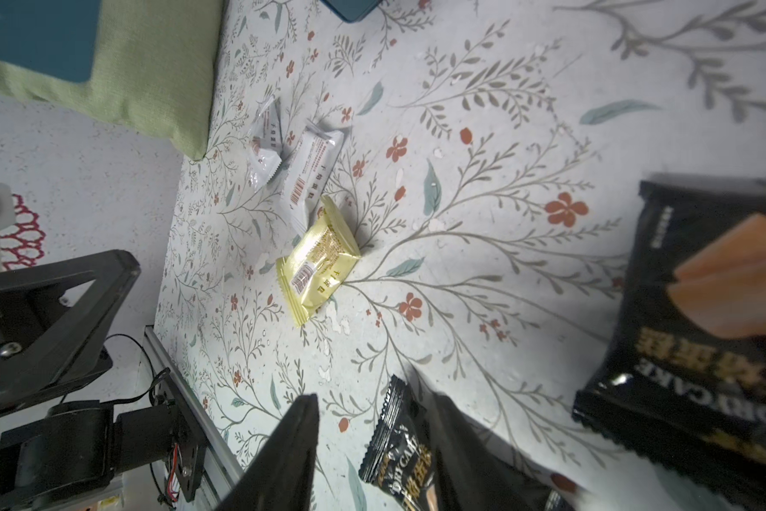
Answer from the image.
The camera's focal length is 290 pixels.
Would you say the black cookie packet located at (683, 394) is less than 4.5 cm from the gripper's fingertips?
Options: No | Yes
-> No
